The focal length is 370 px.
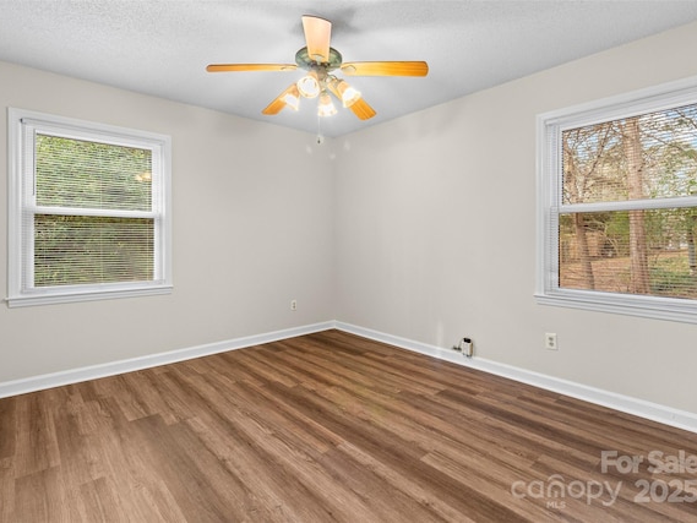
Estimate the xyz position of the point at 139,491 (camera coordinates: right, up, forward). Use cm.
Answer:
(-100, -110, 174)

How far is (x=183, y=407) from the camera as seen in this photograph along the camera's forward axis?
103 inches

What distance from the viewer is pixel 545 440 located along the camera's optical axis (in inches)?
89.1

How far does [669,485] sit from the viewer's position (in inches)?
73.9

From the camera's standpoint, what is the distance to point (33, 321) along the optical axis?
2.88m

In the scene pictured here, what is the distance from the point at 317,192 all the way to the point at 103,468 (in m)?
3.61

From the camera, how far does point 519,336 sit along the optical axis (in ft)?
10.6

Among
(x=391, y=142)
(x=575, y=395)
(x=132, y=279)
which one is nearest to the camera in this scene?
(x=575, y=395)

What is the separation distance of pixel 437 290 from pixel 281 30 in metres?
2.67

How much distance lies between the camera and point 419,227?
13.0 feet

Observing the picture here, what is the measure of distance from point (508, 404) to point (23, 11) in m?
4.06

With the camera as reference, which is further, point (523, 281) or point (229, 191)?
point (229, 191)

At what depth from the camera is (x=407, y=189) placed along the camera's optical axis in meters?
4.06

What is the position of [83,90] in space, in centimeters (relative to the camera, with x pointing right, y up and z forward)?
(-224, 145, 305)

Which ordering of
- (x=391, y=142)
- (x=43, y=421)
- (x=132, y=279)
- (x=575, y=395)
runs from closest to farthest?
1. (x=43, y=421)
2. (x=575, y=395)
3. (x=132, y=279)
4. (x=391, y=142)

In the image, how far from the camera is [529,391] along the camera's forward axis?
2.99m

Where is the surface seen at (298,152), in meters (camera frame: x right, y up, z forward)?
(-0.63, 1.35, 4.57)

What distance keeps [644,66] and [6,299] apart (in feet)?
16.1

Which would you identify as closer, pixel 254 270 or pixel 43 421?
pixel 43 421

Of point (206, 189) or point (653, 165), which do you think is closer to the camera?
point (653, 165)

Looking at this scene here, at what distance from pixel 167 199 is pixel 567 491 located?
3685mm

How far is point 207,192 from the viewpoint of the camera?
3.80 meters

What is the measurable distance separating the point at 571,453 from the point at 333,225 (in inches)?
140
